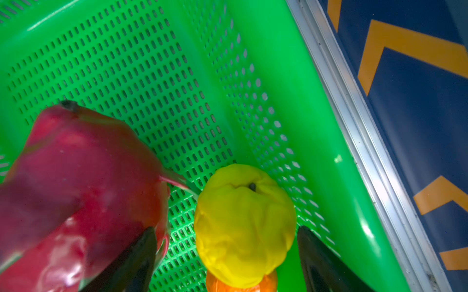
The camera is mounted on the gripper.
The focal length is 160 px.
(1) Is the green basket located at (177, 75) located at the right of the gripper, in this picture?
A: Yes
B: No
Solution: B
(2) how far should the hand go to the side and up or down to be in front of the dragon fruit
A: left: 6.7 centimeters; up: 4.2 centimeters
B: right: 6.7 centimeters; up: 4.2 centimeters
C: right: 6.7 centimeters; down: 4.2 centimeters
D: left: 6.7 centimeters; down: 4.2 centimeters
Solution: A
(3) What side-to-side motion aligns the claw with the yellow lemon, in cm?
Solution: right: 0.9 centimeters
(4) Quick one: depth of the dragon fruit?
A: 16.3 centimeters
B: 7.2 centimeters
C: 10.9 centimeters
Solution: B
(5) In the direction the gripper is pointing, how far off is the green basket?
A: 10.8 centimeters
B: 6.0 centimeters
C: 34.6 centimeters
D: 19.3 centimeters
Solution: A
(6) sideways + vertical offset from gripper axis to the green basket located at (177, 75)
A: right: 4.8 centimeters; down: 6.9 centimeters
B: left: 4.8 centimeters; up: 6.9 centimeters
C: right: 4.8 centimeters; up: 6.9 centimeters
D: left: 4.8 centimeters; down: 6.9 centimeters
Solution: B
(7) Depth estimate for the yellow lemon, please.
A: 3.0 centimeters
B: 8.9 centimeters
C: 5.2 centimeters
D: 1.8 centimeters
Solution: B
